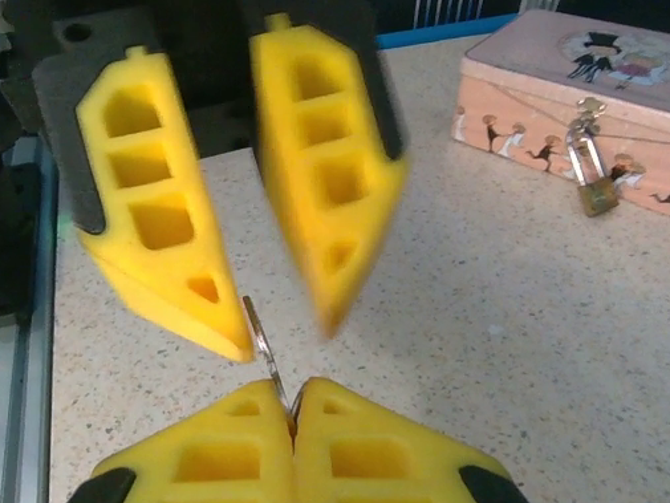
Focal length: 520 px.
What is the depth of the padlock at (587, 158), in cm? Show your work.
True size ≈ 7.9 cm
Opposite edges: (577, 121), (603, 213)
Size in the image = √((603 − 577)² + (213 − 121)²) = 96 px
Depth = focal length × true size ÷ size in the image = 520 × 7.9 ÷ 96 = 42.8 cm
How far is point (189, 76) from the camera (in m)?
0.140
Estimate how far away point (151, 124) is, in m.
0.112
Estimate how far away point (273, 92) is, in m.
0.108
